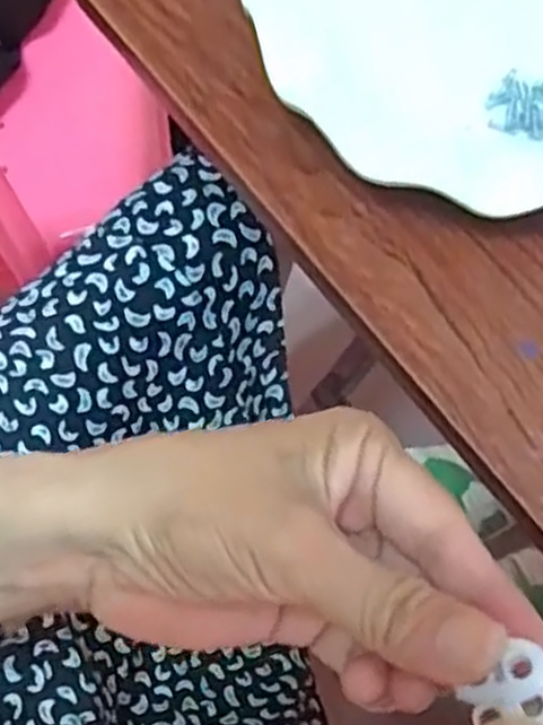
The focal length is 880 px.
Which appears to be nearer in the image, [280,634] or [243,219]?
[280,634]

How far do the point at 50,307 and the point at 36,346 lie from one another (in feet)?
0.07

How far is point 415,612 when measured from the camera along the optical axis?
0.21 metres

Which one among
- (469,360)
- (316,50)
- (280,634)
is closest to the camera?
(280,634)

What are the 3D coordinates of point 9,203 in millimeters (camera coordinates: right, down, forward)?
(-137, -81, 470)

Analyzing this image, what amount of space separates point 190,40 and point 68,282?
5.48 inches

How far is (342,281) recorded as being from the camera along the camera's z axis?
335mm

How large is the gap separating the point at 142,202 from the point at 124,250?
3.2cm

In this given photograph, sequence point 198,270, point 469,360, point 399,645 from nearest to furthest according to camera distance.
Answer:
point 399,645
point 469,360
point 198,270

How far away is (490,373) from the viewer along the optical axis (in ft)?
1.06

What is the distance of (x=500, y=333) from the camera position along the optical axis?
1.079 feet

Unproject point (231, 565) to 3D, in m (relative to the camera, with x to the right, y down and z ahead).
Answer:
(-0.010, 0.049, 0.209)

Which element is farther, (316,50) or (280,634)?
(316,50)

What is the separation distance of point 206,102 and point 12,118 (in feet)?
1.11

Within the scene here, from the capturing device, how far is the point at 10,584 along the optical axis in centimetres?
23.9

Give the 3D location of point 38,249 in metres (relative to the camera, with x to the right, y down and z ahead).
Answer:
(-0.130, -0.062, 0.502)

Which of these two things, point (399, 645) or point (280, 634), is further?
point (280, 634)

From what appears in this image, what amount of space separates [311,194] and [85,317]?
15.5 cm

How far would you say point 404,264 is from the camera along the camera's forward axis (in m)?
0.34

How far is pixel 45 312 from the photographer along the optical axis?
453 millimetres

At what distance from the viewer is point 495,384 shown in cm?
31.9

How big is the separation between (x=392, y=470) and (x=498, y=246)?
135 millimetres

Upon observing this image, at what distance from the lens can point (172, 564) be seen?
21.3 centimetres
